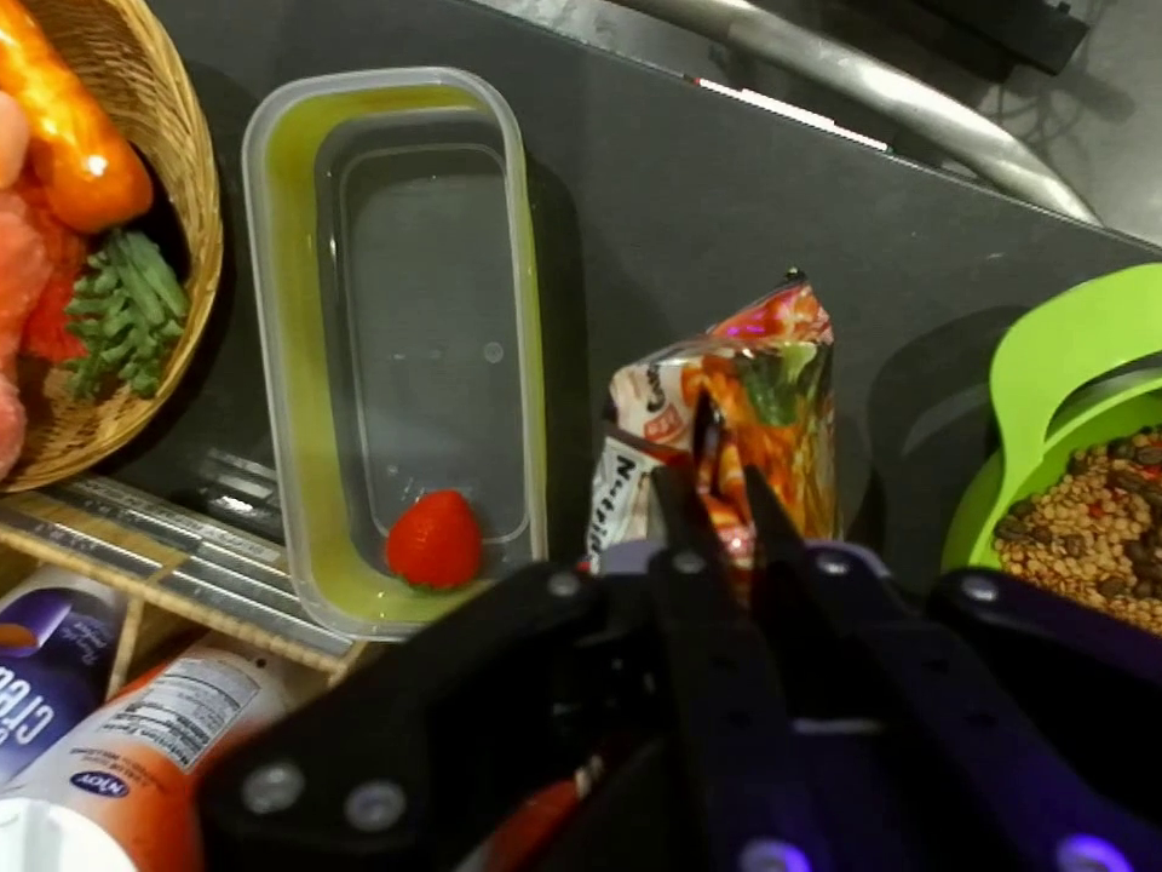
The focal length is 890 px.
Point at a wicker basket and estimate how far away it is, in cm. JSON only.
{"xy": [109, 38], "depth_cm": 38.2}
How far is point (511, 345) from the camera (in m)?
0.423
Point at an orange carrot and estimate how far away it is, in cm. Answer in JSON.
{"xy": [87, 165], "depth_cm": 35.6}
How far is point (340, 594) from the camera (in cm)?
40.7
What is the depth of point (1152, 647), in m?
0.108
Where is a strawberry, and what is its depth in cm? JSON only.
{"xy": [437, 537], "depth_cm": 41.0}
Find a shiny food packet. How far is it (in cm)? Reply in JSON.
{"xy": [723, 401], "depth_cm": 16.5}
